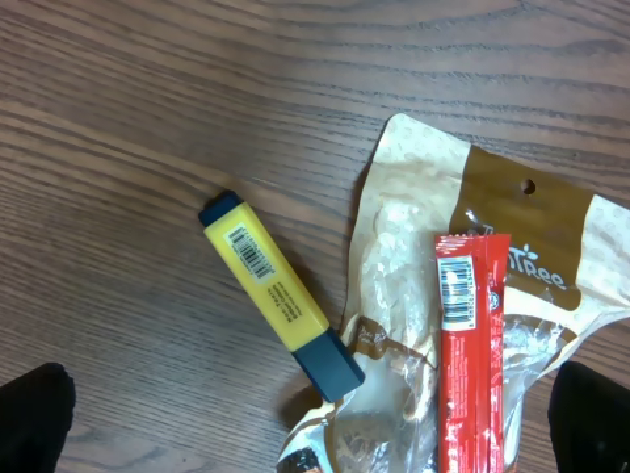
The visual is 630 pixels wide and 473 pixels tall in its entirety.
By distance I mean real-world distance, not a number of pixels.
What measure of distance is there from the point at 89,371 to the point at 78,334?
22 mm

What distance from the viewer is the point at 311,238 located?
0.222 m

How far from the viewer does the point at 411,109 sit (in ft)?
0.694

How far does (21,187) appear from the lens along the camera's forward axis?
0.208 meters

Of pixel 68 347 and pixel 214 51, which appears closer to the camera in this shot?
pixel 214 51

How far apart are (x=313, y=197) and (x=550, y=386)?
0.571ft

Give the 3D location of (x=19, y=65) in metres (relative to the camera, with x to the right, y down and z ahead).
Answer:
(-0.141, -0.082, 0.197)

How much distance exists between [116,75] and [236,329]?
5.54 inches

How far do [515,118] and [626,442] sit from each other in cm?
17.7

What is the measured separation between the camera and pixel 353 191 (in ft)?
0.715

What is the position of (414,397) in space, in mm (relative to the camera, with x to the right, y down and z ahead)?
(47, 77, 205)

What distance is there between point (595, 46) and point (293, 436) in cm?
24.6

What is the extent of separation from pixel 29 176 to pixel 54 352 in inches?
3.77

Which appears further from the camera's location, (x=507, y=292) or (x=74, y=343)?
(x=74, y=343)

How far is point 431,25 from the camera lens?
20.5 centimetres

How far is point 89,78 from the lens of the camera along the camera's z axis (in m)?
0.200

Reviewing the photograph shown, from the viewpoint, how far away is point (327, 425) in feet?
0.730

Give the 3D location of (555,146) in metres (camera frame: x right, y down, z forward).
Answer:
(0.122, -0.046, 0.219)

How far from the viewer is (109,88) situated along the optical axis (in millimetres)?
201

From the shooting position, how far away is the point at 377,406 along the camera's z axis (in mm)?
218
